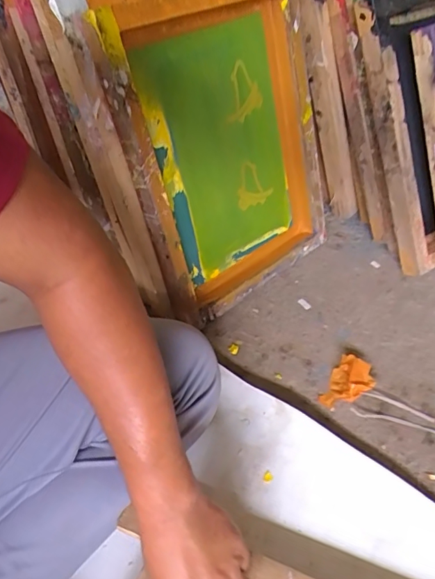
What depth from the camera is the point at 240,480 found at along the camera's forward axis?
1.920 ft

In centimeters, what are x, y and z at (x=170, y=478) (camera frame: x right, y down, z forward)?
(-4.1, 16.6, 40.8)

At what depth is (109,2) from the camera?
0.529 meters

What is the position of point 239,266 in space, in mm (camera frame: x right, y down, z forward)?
(37, -38, 796)

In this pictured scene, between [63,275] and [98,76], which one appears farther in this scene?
[98,76]

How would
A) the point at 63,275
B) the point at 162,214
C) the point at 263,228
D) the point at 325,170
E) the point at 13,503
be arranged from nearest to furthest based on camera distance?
the point at 63,275
the point at 13,503
the point at 162,214
the point at 263,228
the point at 325,170

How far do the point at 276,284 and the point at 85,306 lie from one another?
1.615 ft

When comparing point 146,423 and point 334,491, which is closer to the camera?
point 146,423

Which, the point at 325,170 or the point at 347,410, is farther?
the point at 325,170

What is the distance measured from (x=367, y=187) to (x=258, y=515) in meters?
0.602

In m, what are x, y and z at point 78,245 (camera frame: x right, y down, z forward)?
(-0.112, -0.035, 0.375)

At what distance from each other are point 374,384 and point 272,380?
0.485 ft

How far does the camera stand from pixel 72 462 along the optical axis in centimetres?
47.4

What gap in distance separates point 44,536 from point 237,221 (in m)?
0.525

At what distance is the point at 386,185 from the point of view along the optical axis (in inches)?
31.77

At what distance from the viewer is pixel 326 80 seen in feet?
2.657

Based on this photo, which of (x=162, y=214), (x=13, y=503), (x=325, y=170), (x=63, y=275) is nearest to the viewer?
(x=63, y=275)

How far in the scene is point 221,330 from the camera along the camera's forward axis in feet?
2.474

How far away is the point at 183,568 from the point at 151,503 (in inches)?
2.43

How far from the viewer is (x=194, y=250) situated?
74.1cm

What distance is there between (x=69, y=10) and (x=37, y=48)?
9.3 cm

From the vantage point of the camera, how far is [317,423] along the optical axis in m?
0.620

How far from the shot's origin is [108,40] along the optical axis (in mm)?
525
